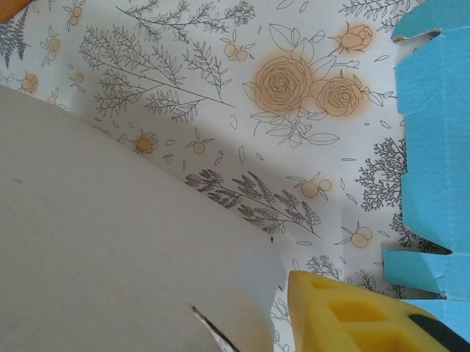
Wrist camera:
<question>If the gripper were to line up with the blue cardboard at pixel (x=433, y=77), would it shift left or right?</question>
<answer>Right!</answer>
<question>How far past the fingertips, in the pointing direction, is the blue cardboard at pixel (x=433, y=77) in centimeters?</question>
<answer>Close to 11cm.</answer>
<question>I want to point straight at the blue cardboard at pixel (x=433, y=77). In my camera view, up or down?</question>
<answer>Up, in the camera frame.</answer>
